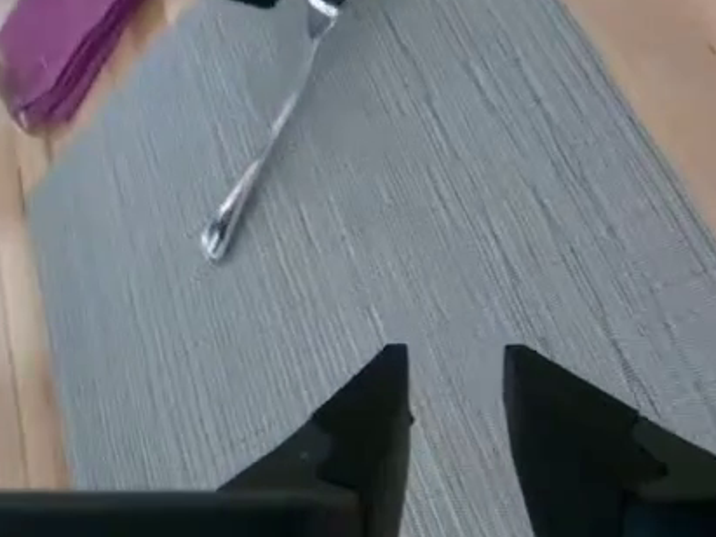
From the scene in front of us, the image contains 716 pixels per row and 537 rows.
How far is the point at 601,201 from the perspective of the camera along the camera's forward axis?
18.3cm

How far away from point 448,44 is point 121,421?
263 millimetres

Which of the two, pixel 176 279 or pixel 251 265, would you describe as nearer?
pixel 251 265

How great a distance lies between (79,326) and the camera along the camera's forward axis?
0.364m

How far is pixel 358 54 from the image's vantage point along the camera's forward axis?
0.837ft

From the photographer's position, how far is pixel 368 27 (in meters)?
0.254

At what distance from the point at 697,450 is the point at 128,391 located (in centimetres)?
31.6

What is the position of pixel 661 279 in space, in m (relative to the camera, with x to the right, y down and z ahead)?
(0.095, 0.004, 0.169)

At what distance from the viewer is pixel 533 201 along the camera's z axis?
19.7cm

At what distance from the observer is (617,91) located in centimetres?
18.4

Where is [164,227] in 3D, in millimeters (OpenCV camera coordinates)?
(-106, -23, 324)

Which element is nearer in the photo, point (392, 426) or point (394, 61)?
point (392, 426)

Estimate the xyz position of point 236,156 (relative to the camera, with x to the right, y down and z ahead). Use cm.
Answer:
(-6.1, -5.7, 29.5)

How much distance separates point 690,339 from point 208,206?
0.234 meters

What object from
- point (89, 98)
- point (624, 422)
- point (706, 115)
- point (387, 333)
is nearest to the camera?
point (624, 422)

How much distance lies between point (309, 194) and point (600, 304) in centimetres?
13.8

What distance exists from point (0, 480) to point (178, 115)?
10.95 inches

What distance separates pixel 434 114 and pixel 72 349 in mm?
274

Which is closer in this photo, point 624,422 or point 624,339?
point 624,422

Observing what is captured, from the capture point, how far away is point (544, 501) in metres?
0.081

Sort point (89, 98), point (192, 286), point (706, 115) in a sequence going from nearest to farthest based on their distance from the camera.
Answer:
point (706, 115) < point (192, 286) < point (89, 98)

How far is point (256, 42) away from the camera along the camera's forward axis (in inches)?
11.67

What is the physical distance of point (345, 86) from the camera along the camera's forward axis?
0.257 meters
